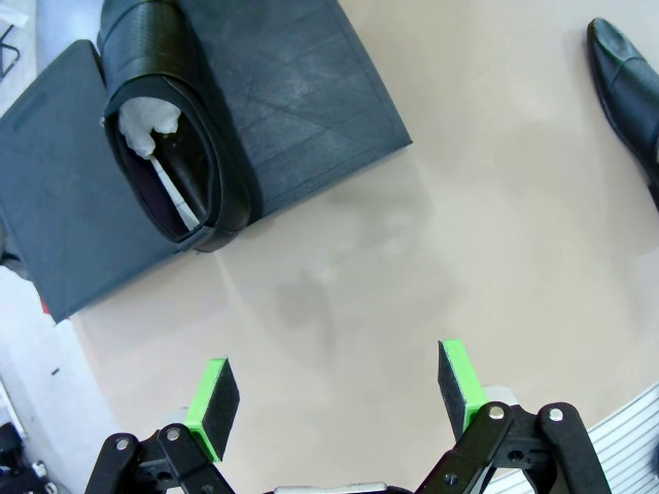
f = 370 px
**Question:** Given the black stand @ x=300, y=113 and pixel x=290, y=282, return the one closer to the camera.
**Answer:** black stand @ x=300, y=113

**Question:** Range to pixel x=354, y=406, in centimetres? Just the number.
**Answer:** 37.7

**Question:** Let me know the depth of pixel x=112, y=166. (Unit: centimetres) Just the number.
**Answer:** 30.5

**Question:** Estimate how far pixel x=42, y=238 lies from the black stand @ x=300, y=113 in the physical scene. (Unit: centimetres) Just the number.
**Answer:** 31.0

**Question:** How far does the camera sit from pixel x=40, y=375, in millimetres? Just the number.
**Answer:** 1498

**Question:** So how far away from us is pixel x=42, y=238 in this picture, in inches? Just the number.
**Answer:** 12.8

